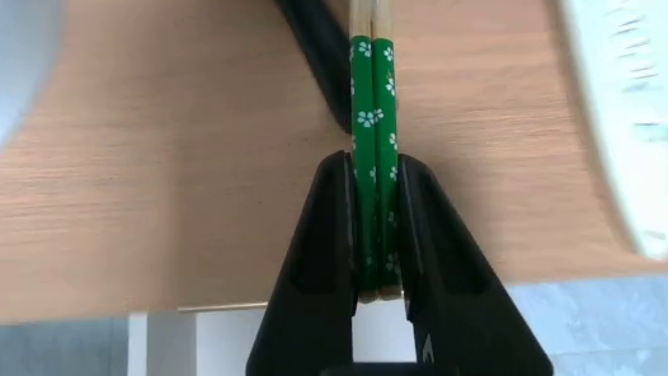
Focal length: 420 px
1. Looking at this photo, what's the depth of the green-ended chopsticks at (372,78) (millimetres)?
135 millimetres
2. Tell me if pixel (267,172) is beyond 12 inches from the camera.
no
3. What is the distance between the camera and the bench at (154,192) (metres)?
0.151 metres
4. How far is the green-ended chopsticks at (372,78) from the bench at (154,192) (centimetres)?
8.8 centimetres
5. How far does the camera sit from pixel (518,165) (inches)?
6.0 inches
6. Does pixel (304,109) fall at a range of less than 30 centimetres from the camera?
yes
